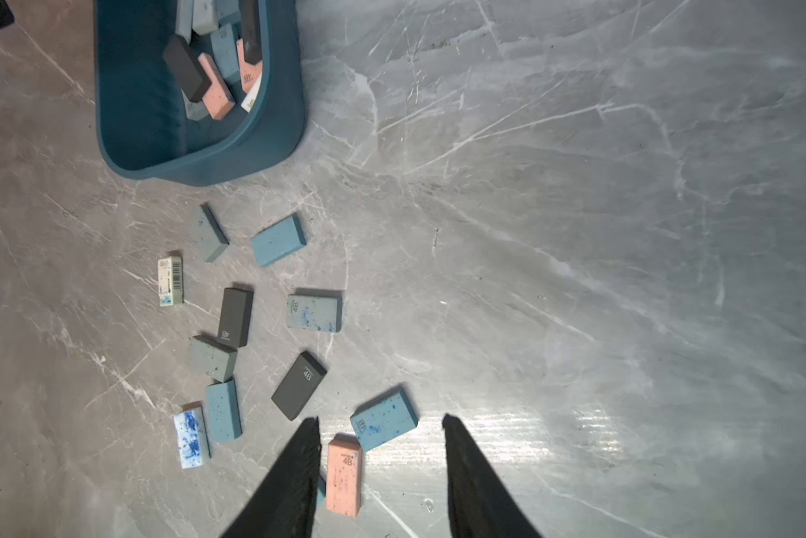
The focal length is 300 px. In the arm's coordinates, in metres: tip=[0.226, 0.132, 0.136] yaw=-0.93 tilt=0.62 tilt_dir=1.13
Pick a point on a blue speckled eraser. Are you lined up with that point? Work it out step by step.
Blue speckled eraser: at (387, 419)
Going straight down, the gripper lands at: (439, 352)
Error right in the picture ≈ -0.036 m
Error up in the picture ≈ -0.044 m
Picture right, in the arm's axes = (cos(yaw), sin(yaw)) = (cos(-0.93), sin(-0.93)) = (0.598, -0.802)
Picture up, in the arm's axes = (-sin(yaw), cos(yaw)) = (0.802, 0.598)
Move = error right * picture right + error up * picture up = -0.036 * (0.598, -0.802) + (-0.044) * (0.802, 0.598) = (-0.057, 0.003) m
Target = tip + move = (0.226, 0.132) + (-0.057, 0.003) = (0.169, 0.135) m
Distance to move = sqrt((-0.057)^2 + 0.003^2) = 0.057 m
Lined up (within 0.02 m)? 0.057 >= 0.02, so no
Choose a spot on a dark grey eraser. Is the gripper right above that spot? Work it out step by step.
Dark grey eraser: at (237, 299)
Going straight down, the gripper lands at: (439, 352)
Error right in the picture ≈ -0.169 m
Error up in the picture ≈ 0.033 m
Picture right, in the arm's axes = (cos(yaw), sin(yaw)) = (cos(-0.93), sin(-0.93)) = (0.598, -0.802)
Picture up, in the arm's axes = (-sin(yaw), cos(yaw)) = (0.802, 0.598)
Move = error right * picture right + error up * picture up = -0.169 * (0.598, -0.802) + 0.033 * (0.802, 0.598) = (-0.075, 0.155) m
Target = tip + move = (0.226, 0.132) + (-0.075, 0.155) = (0.151, 0.287) m
Distance to move = sqrt((-0.075)^2 + 0.155^2) = 0.172 m
Lined up (within 0.02 m)? 0.172 >= 0.02, so no
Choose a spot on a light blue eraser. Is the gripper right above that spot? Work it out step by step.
Light blue eraser: at (222, 410)
Going straight down, the gripper lands at: (439, 352)
Error right in the picture ≈ -0.182 m
Error up in the picture ≈ -0.055 m
Picture right, in the arm's axes = (cos(yaw), sin(yaw)) = (cos(-0.93), sin(-0.93)) = (0.598, -0.802)
Picture up, in the arm's axes = (-sin(yaw), cos(yaw)) = (0.802, 0.598)
Move = error right * picture right + error up * picture up = -0.182 * (0.598, -0.802) + (-0.055) * (0.802, 0.598) = (-0.153, 0.113) m
Target = tip + move = (0.226, 0.132) + (-0.153, 0.113) = (0.073, 0.245) m
Distance to move = sqrt((-0.153)^2 + 0.113^2) = 0.190 m
Lined up (within 0.02 m)? 0.190 >= 0.02, so no
